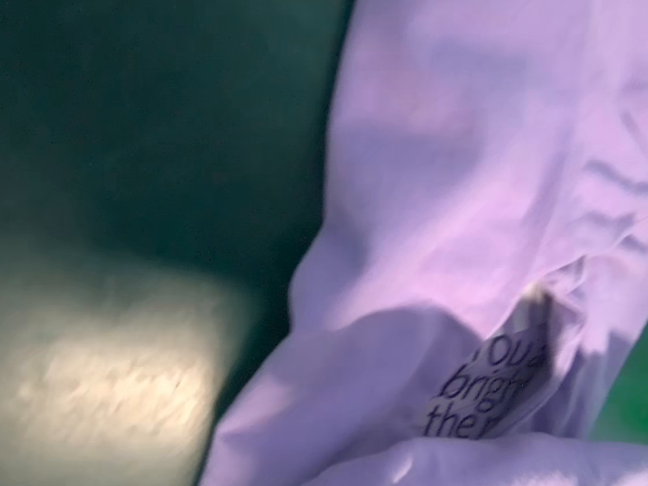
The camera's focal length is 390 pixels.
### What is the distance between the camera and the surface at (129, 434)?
118 mm.

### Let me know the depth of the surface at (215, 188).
102 mm.

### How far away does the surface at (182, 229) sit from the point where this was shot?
103 mm.

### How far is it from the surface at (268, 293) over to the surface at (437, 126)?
65 mm.

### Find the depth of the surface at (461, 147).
100 mm.

